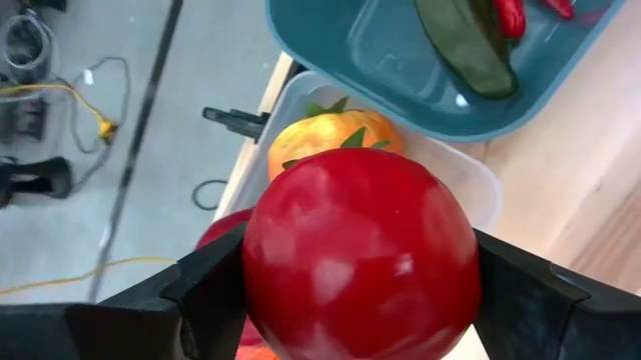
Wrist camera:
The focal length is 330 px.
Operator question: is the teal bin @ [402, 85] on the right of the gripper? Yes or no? Yes
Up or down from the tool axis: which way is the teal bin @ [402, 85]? Up
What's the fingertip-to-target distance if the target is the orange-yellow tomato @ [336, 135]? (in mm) About 68 millimetres
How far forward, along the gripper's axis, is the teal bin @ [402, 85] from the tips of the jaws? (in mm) About 126 millimetres
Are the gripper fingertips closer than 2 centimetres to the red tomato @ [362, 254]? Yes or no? No
